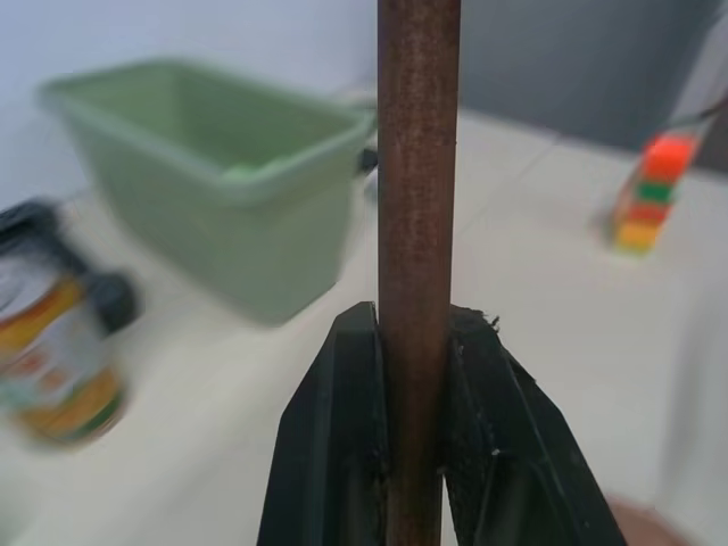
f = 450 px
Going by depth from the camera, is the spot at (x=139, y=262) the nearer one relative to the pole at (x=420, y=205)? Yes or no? No
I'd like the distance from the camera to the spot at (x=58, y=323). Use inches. Roughly 9.1 in.
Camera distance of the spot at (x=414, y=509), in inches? Approximately 3.2 in.
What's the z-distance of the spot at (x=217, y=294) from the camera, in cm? Around 36.8 cm.
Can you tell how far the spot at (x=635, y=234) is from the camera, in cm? 42.7 cm.
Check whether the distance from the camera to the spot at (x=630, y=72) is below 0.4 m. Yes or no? No
